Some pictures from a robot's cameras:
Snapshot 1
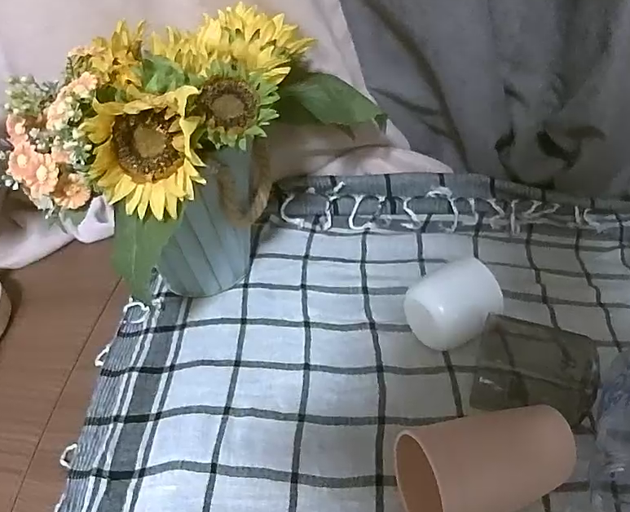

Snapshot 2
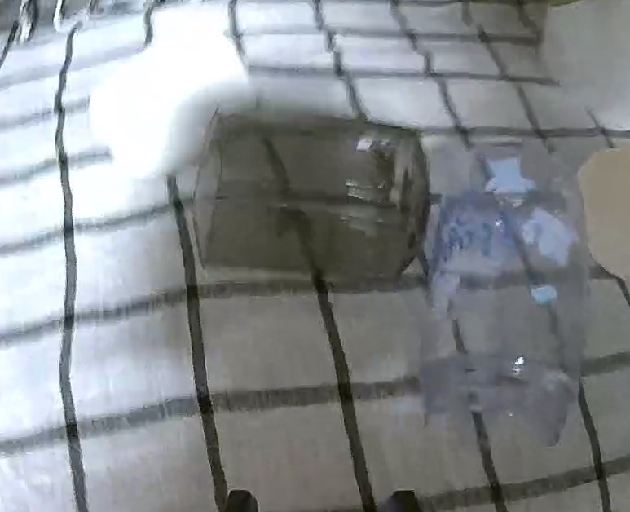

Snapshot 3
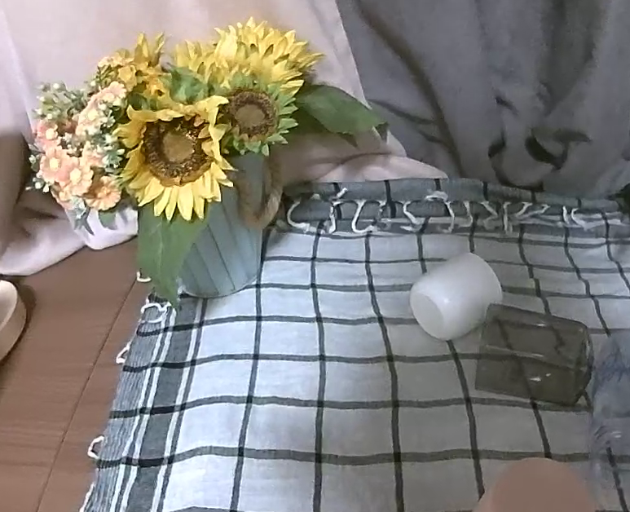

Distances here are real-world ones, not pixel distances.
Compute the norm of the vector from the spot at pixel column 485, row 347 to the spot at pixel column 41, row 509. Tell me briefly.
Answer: Somewhere around 0.40 m.
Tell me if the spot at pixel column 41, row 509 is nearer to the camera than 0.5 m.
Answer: Yes.
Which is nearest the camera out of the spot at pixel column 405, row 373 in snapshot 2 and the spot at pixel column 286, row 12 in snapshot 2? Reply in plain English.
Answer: Looks like the spot at pixel column 405, row 373 in snapshot 2.
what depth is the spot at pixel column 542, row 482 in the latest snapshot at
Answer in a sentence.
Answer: Its depth is about 0.22 m.
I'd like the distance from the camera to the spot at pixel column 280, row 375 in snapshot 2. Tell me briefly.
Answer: Close to 0.21 m.
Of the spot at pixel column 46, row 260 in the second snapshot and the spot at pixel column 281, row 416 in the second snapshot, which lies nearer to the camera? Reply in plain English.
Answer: The spot at pixel column 281, row 416 in the second snapshot, I think.
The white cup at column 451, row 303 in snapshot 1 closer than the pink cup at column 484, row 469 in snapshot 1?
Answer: No.
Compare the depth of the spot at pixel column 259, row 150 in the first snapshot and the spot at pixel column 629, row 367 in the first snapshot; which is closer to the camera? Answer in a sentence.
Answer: That's the spot at pixel column 629, row 367 in the first snapshot.
